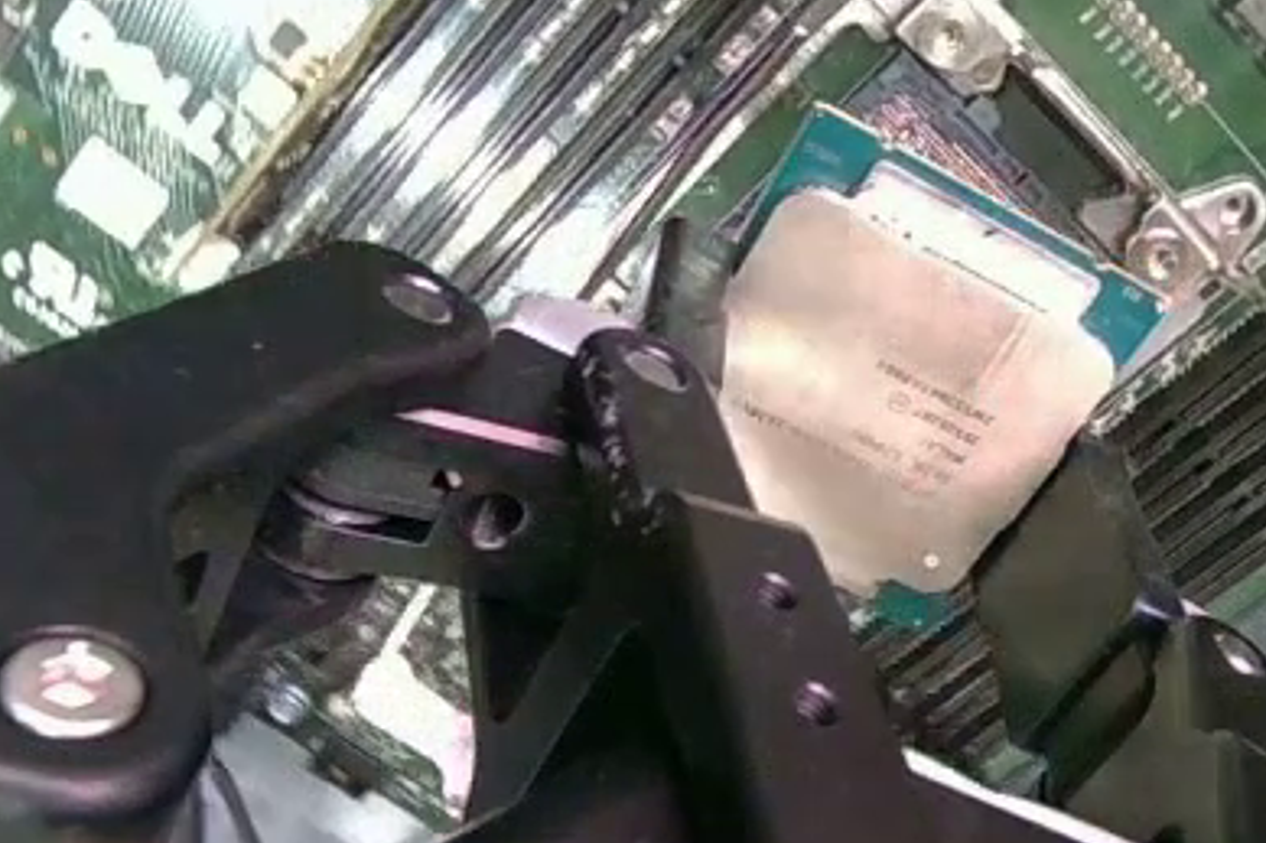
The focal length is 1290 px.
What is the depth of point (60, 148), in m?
0.190
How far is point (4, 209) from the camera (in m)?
0.195
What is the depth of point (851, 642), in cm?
8.7
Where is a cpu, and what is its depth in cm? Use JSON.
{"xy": [925, 356], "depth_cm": 14.1}
